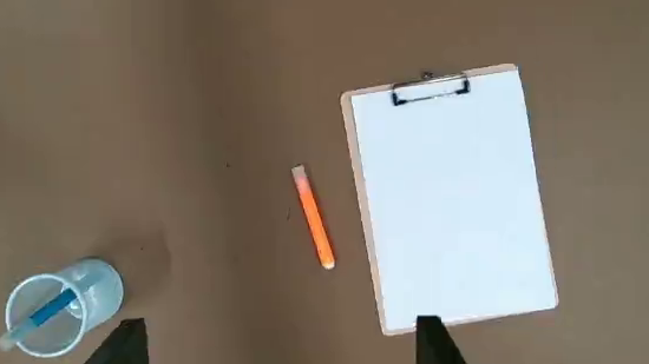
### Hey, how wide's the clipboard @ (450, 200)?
Roughly 22.4 centimeters

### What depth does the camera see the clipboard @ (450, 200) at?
Roughly 57.1 centimeters

